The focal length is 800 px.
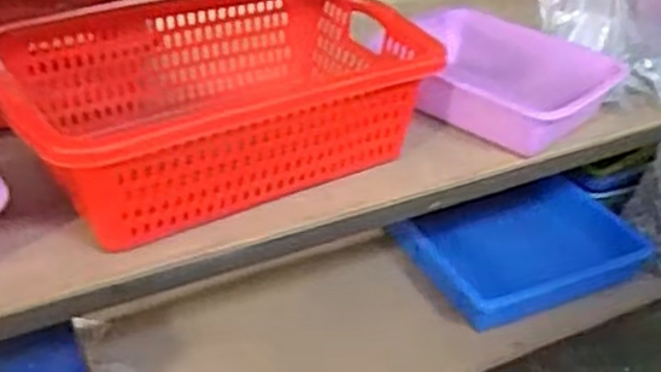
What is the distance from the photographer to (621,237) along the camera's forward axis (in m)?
1.434

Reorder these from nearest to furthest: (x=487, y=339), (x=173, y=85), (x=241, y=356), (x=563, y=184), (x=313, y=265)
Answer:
(x=173, y=85) → (x=241, y=356) → (x=487, y=339) → (x=313, y=265) → (x=563, y=184)

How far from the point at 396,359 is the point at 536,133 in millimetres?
388

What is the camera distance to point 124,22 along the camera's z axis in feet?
3.034

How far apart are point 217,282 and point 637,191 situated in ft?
2.604

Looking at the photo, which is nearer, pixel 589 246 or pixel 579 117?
pixel 579 117

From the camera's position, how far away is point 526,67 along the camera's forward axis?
3.934ft

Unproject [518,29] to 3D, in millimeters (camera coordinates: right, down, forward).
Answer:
(271, -225, 1148)

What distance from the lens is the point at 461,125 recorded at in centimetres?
101.3

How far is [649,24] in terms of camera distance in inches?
48.03

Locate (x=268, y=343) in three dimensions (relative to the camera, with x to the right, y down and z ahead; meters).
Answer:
(-0.088, 0.223, 1.126)

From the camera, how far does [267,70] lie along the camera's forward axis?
1.051 m

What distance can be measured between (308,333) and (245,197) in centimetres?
39.7

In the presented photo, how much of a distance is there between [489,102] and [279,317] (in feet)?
1.502

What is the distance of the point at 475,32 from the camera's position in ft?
3.844

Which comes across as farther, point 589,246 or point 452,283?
point 589,246

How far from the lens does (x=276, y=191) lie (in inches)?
34.24

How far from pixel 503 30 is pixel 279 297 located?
1.724 ft

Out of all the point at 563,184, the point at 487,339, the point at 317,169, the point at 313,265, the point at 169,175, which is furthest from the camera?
the point at 563,184

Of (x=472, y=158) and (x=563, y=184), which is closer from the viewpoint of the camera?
(x=472, y=158)

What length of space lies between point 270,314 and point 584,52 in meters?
0.592

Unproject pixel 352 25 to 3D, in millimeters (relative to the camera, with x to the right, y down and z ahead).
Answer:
(27, -193, 973)

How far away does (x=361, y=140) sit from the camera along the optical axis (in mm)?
907
